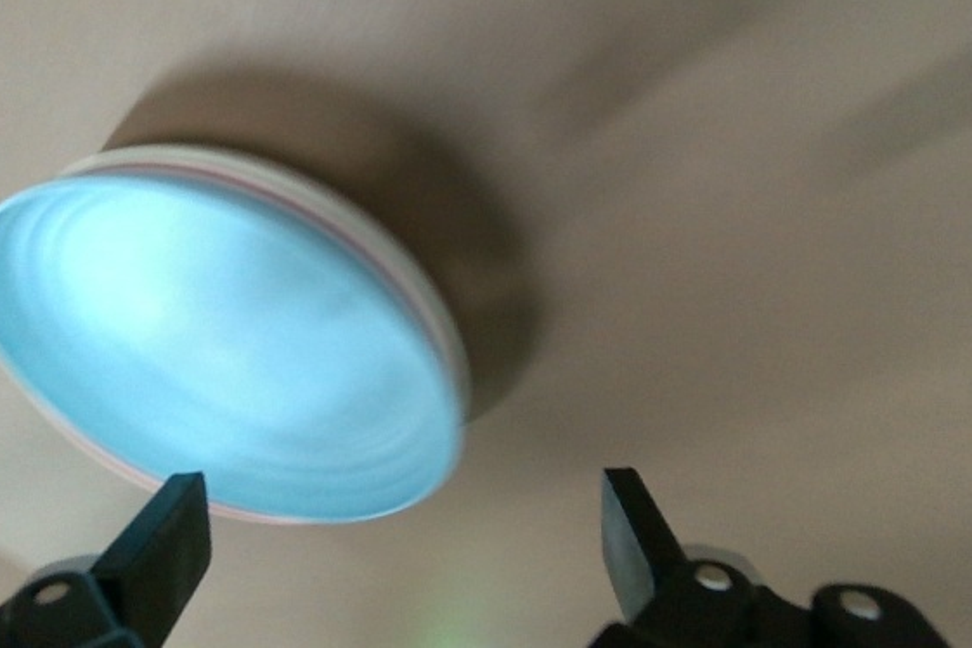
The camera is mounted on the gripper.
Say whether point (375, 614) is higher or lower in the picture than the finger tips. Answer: Lower.
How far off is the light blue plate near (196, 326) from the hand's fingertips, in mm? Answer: Roughly 158 mm.
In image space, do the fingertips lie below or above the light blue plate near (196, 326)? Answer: Below.
